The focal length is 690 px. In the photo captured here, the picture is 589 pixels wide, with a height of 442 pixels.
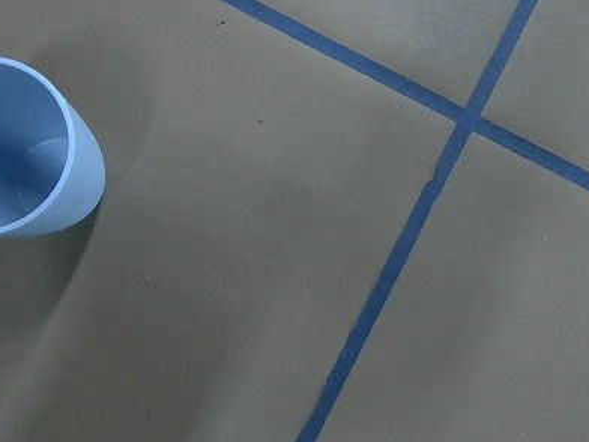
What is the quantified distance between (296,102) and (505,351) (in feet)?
0.622

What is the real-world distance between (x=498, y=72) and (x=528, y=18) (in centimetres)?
4.0

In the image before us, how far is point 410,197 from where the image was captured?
1.342 feet

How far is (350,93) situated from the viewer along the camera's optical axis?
41.3 cm

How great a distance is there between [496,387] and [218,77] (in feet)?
0.797

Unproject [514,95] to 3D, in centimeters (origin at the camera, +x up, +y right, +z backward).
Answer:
(7.6, 13.4, -41.5)

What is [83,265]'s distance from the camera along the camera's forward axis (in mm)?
402

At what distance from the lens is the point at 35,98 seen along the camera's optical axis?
1.127 feet

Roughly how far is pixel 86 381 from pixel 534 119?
0.991 ft

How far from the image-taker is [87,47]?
412 millimetres

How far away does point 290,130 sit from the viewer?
41.1 cm

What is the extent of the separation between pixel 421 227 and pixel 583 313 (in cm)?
10.7

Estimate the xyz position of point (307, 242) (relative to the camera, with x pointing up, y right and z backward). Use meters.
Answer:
(-0.013, 0.008, -0.406)

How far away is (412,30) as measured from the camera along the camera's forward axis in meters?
0.417

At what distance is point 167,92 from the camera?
16.19 inches

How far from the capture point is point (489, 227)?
0.408 meters

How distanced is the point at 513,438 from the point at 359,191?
166 millimetres

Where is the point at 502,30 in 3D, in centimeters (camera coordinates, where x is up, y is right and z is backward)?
(11.7, 12.8, -41.8)
